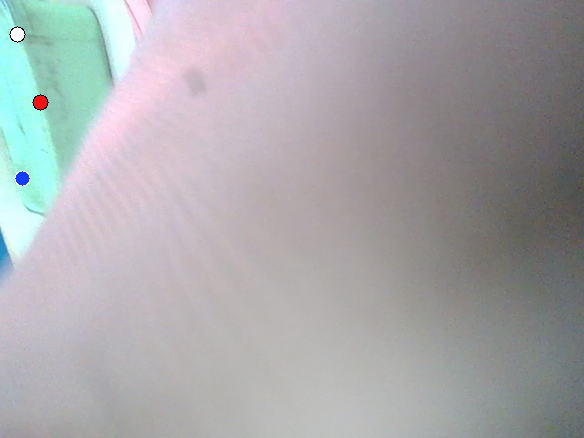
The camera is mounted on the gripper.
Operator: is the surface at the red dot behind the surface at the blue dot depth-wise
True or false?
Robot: false
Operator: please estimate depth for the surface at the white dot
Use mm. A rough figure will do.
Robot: 372
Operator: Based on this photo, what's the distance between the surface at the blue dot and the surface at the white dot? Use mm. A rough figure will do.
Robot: 226
